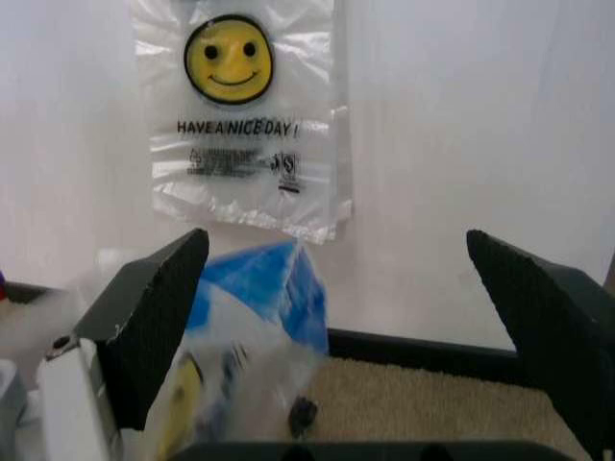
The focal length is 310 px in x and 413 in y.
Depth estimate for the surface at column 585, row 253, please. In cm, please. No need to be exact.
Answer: 43 centimetres or so.
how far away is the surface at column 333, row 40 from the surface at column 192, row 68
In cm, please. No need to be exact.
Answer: Around 20 centimetres, point to point.
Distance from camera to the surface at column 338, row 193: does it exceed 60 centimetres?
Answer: No
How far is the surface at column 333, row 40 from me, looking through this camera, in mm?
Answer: The camera is 380 millimetres from the surface at column 333, row 40.
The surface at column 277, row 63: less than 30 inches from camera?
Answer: Yes
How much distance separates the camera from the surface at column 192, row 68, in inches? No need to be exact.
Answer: Its depth is about 17 inches.
